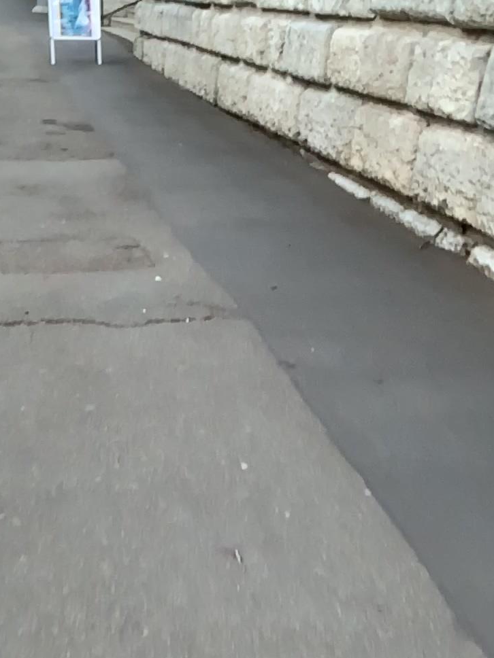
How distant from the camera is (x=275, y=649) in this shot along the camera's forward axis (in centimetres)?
236

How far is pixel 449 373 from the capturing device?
154 inches

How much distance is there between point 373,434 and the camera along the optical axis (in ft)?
11.2

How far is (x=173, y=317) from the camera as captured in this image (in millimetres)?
4313

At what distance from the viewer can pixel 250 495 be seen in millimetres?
3028

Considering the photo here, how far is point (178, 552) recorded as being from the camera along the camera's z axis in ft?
8.97

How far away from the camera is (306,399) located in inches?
144

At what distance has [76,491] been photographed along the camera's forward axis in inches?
119
